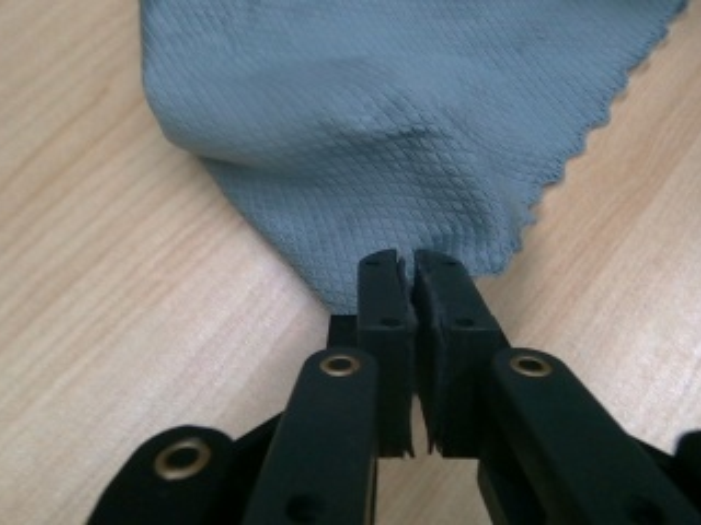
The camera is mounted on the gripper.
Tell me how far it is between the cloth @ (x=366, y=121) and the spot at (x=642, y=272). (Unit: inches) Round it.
Roughly 3 inches in a straight line.
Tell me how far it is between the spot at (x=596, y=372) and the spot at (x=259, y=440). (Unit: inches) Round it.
Roughly 4 inches in a straight line.
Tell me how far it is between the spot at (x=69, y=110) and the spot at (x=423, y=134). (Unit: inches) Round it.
Roughly 6 inches in a straight line.
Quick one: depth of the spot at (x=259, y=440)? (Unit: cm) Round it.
The spot at (x=259, y=440) sits about 7 centimetres away.
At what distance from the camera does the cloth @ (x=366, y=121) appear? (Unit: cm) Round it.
It's about 11 centimetres away.
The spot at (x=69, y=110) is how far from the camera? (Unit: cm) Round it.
Maybe 18 centimetres.
